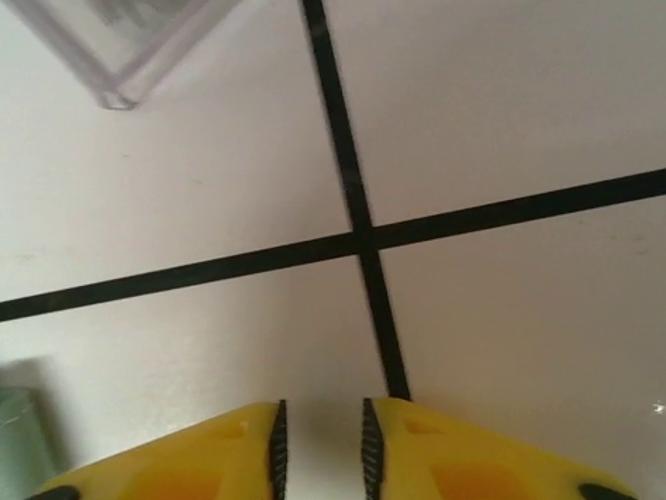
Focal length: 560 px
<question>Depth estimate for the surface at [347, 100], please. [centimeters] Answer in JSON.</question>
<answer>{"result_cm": 9}</answer>
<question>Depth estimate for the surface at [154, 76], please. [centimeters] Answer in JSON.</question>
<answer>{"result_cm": 9}</answer>
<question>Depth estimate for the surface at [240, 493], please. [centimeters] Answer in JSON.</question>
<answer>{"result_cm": 6}</answer>
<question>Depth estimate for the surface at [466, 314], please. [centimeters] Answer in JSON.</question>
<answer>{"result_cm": 9}</answer>
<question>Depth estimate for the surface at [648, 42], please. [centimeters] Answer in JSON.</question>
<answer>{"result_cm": 8}</answer>
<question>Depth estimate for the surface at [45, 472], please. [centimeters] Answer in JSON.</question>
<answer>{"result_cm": 11}</answer>
